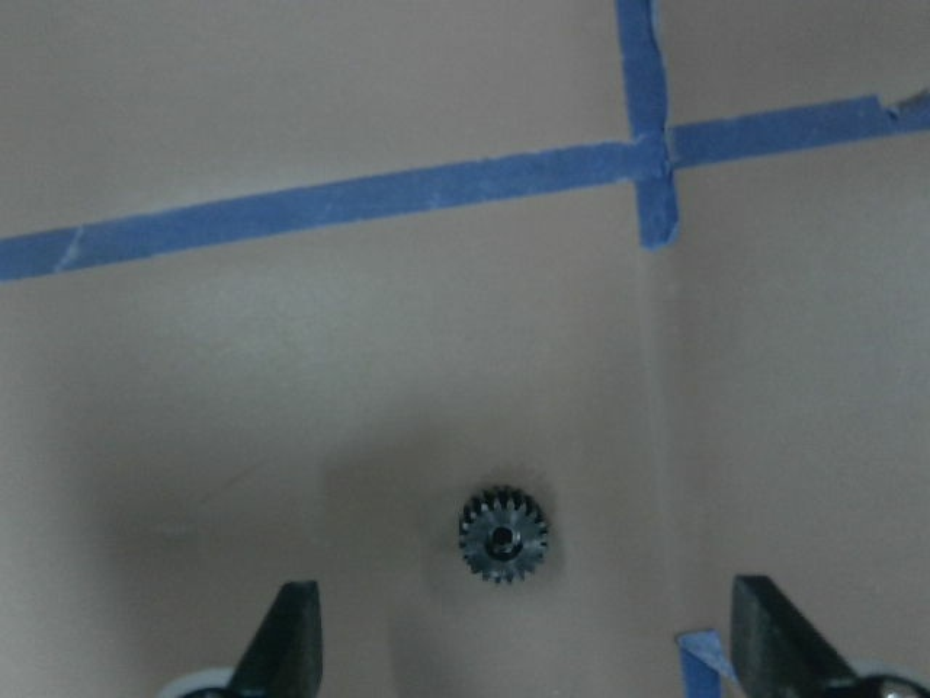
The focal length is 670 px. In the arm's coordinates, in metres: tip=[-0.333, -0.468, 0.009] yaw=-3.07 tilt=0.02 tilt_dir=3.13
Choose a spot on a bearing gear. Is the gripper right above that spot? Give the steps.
Bearing gear: pixel (502, 524)
Spot straight below the gripper: (518, 579)
Error right in the image ≈ -0.004 m
Error up in the image ≈ 0.014 m
Image right, in the arm's axes = (cos(yaw), sin(yaw)) = (cos(-3.07), sin(-3.07)) = (-0.997, -0.072)
Image up, in the arm's axes = (-sin(yaw), cos(yaw)) = (0.072, -0.997)
Move = error right × image right + error up × image up = -0.004 × (-0.997, -0.072) + 0.014 × (0.072, -0.997) = (0.005, -0.014) m
Goal = tip + move = (-0.333, -0.468) + (0.005, -0.014) = (-0.328, -0.482) m
Length of the move = √(0.005² + (-0.014)²) = 0.015 m
Lined up (within 0.02 m)? 0.015 < 0.02, so yes
